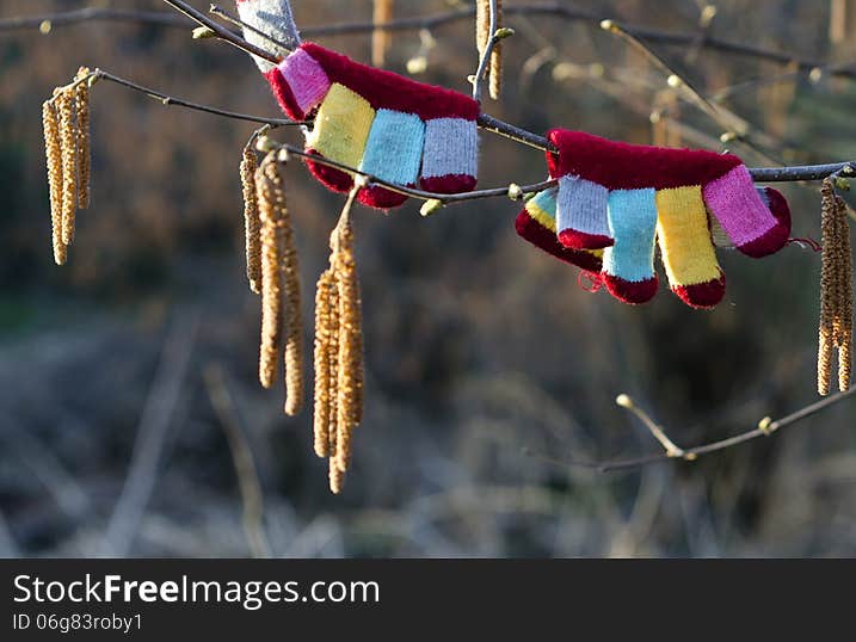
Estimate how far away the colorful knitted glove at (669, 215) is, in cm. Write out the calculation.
Opposite edges: (523, 205), (787, 244)
Physical size ≈ 10.7 cm
Size in pixels = √((787 - 523)² + (244 - 205)²) = 267 px
Focal length ≈ 3430 px
Distance from the camera = focal length × physical size / size in pixels = 3430 × 10.7 / 267 = 137.5 cm
